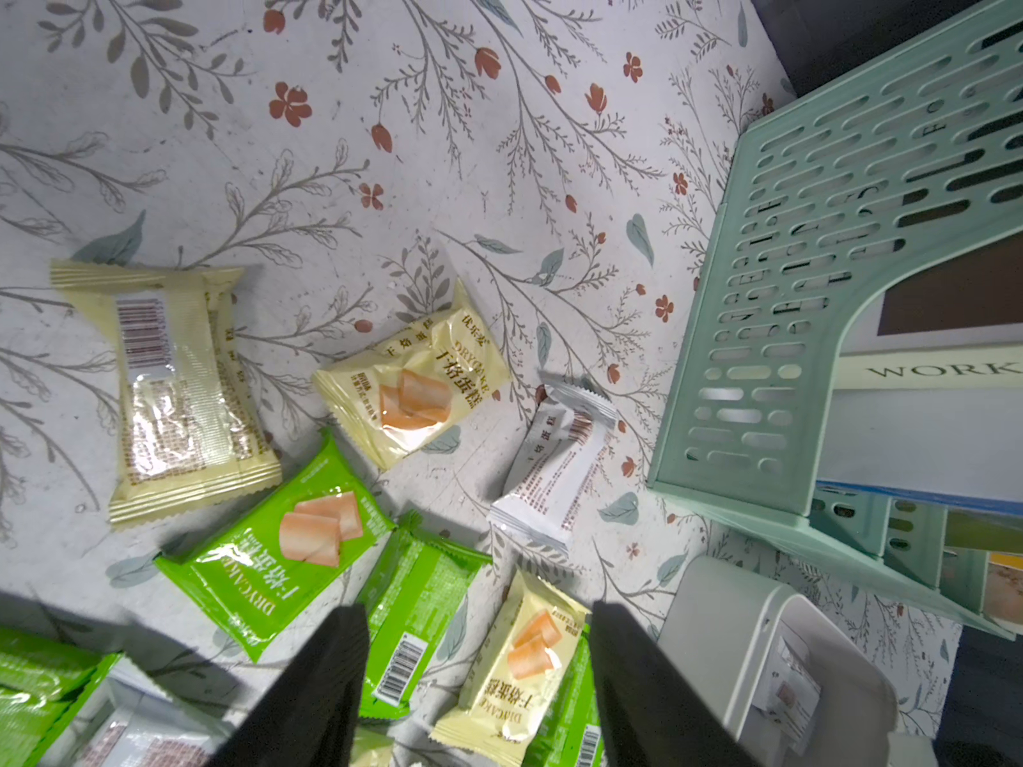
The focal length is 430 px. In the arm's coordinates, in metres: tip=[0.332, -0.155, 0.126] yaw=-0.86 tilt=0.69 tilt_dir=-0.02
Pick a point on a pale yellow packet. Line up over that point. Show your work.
Pale yellow packet: at (509, 691)
Going straight down, the gripper lands at: (359, 518)
Offset right in the picture: about 0.074 m
Offset up in the picture: about -0.087 m
Picture right, in the arm's axes = (cos(yaw), sin(yaw)) = (cos(-0.86), sin(-0.86)) = (0.652, -0.758)
Picture up, in the arm's axes = (-sin(yaw), cos(yaw)) = (0.758, 0.652)
Move = offset right * picture right + offset up * picture up = 0.074 * (0.652, -0.758) + (-0.087) * (0.758, 0.652) = (-0.018, -0.113) m
Target = tip + move = (0.332, -0.155) + (-0.018, -0.113) = (0.314, -0.268) m
Distance to move = sqrt((-0.018)^2 + (-0.113)^2) = 0.114 m
Lined up to begin with (within 0.02 m)? 0.114 >= 0.02, so no
